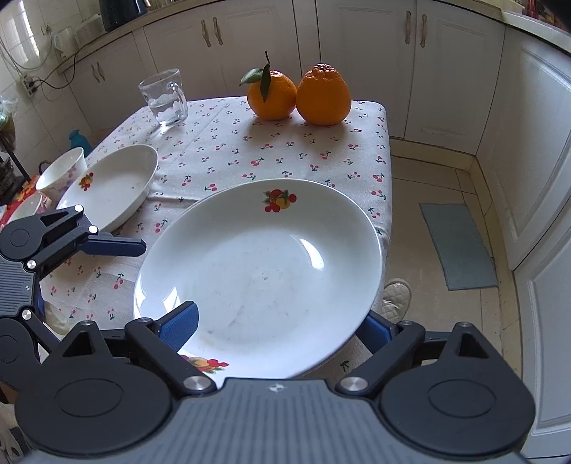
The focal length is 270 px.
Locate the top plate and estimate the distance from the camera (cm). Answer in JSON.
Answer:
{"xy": [264, 271], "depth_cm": 19.0}

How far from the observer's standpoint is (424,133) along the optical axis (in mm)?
984

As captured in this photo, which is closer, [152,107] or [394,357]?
[394,357]

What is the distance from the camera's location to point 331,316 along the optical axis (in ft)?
0.464

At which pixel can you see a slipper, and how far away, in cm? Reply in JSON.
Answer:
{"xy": [394, 296], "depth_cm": 60.2}

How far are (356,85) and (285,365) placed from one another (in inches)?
44.22

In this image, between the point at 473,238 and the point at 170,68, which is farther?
the point at 170,68

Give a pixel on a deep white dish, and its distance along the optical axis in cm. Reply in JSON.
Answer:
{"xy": [107, 186], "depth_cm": 34.5}

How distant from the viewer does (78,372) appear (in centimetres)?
4.9

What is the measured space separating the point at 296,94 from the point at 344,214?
0.266m

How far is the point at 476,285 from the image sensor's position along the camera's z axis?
2.327ft

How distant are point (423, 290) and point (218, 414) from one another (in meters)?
0.855

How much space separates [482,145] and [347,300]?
123.3 centimetres

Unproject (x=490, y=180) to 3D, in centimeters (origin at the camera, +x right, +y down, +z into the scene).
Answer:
(87.4, -26.7, 80.6)

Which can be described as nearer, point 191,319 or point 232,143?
point 191,319

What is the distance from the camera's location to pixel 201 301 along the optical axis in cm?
18.3

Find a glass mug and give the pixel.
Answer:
(166, 98)

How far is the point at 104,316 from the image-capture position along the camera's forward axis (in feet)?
0.707

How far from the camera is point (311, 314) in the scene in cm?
15.5

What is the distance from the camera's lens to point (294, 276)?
18.1 centimetres

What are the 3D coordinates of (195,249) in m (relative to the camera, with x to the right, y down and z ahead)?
(-0.066, 0.003, 0.209)
